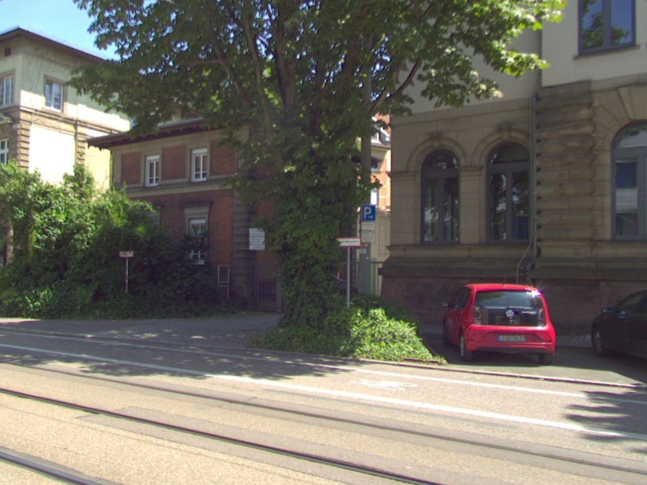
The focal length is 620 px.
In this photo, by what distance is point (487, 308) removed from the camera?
40.0 feet

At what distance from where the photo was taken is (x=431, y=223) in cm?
2271

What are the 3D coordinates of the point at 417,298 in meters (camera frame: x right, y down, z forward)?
(2.81, 1.66, 19.93)

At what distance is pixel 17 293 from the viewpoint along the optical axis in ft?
64.1

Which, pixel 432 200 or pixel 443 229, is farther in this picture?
pixel 432 200

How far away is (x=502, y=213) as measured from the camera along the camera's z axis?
73.4ft

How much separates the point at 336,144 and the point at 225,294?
10.3 metres

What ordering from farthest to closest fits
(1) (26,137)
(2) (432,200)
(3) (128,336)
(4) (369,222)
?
(1) (26,137) → (2) (432,200) → (4) (369,222) → (3) (128,336)

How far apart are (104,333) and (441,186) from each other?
511 inches

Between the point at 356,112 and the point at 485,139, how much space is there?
28.0 feet

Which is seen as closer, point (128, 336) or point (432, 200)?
point (128, 336)

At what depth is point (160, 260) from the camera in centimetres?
2061

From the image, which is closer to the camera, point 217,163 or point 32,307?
point 32,307

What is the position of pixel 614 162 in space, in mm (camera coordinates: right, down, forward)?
(7405, -2008, 17620)

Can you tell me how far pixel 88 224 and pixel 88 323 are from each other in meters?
3.86

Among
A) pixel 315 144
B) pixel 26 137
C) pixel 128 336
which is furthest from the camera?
pixel 26 137

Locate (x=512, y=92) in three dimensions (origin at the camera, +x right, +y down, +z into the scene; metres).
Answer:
(5.33, -4.22, 19.21)

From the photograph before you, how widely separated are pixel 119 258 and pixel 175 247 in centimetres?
208

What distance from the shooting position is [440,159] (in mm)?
22972

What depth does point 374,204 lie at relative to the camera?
16.9 meters

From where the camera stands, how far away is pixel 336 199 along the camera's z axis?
47.0ft

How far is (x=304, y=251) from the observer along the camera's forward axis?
46.0ft

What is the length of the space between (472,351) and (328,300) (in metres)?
3.23
